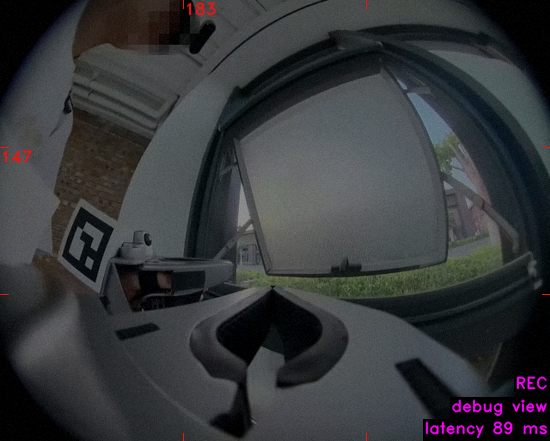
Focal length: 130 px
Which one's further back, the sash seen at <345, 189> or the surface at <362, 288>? the surface at <362, 288>
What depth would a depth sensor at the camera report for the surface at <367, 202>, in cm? approximately 40.2 centimeters
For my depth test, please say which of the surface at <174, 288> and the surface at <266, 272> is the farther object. the surface at <266, 272>
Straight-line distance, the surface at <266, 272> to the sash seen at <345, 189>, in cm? approximately 52.9 centimeters
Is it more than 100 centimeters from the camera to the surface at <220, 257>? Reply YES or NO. NO
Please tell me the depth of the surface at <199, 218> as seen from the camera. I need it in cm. approximately 45.2 centimeters
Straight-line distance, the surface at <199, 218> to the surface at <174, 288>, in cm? approximately 41.0 centimeters
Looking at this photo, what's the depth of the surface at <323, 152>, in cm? approximately 45.5 centimeters
